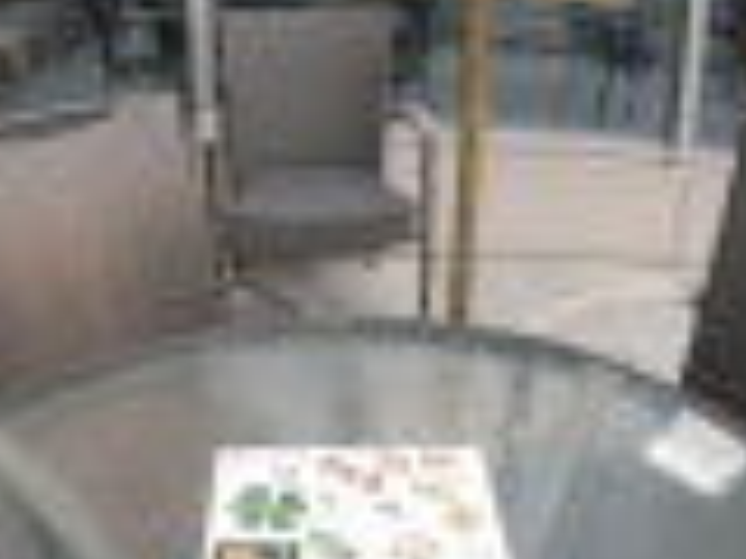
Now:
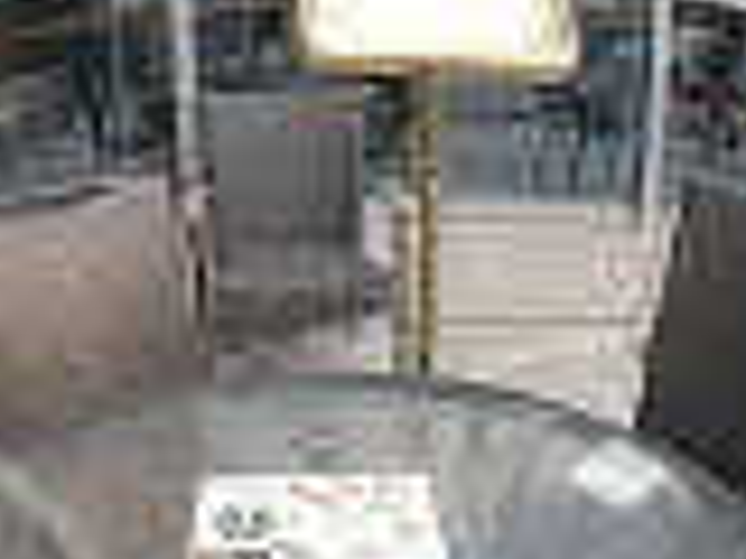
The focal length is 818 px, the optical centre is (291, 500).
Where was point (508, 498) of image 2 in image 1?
[571, 476]
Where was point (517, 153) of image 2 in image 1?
[539, 83]
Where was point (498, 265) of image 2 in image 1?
[528, 197]
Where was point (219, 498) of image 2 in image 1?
[240, 475]
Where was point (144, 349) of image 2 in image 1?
[152, 283]
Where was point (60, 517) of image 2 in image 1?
[52, 493]
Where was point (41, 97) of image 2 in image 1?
[48, 21]
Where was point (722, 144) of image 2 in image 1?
out of view
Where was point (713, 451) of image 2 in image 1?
out of view
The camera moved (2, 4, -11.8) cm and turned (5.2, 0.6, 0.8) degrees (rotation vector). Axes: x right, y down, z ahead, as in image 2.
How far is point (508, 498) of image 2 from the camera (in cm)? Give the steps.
In image 1: (571, 476)
Lens distortion: too large to triangulate
Depth by eye: about 75.6 cm
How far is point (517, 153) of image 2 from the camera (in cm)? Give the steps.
In image 1: (539, 83)
Lens distortion: too large to triangulate
Depth by eye: about 316.6 cm
